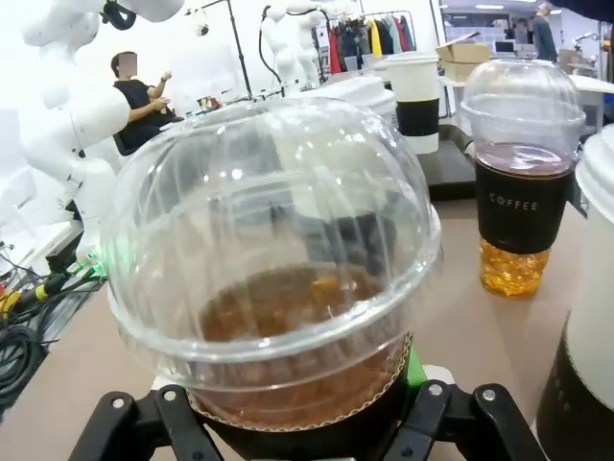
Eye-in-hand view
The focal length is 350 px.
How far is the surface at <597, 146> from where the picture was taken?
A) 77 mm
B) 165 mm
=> A) 77 mm
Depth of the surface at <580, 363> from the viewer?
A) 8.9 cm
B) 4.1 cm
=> A) 8.9 cm
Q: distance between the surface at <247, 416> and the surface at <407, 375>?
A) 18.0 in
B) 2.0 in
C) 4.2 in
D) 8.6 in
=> B) 2.0 in
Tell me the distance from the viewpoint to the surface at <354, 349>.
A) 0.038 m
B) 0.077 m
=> B) 0.077 m
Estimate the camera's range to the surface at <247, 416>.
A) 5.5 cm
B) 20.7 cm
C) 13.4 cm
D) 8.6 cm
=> D) 8.6 cm
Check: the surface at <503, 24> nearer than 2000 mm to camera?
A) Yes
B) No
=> B) No
